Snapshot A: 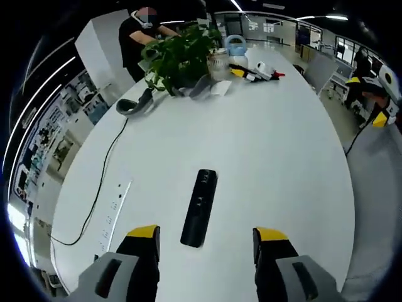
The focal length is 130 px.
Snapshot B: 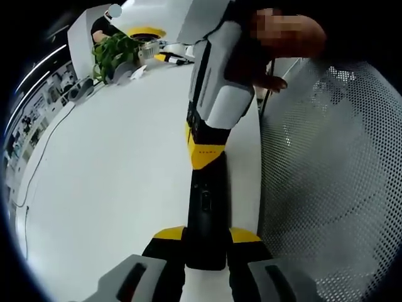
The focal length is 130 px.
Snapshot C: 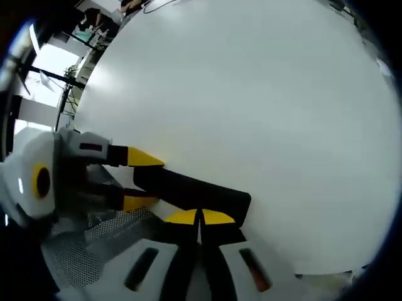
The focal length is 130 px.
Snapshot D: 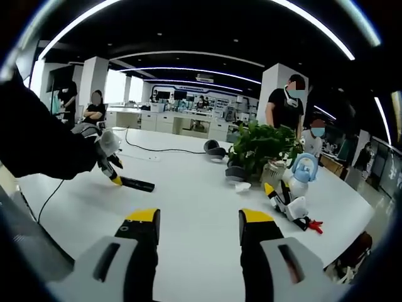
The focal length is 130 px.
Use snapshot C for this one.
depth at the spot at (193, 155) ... 6 inches
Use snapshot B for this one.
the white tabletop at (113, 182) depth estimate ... 6 inches
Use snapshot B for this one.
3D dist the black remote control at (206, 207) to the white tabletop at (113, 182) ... 5 inches
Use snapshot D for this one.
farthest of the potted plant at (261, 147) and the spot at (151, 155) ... the spot at (151, 155)
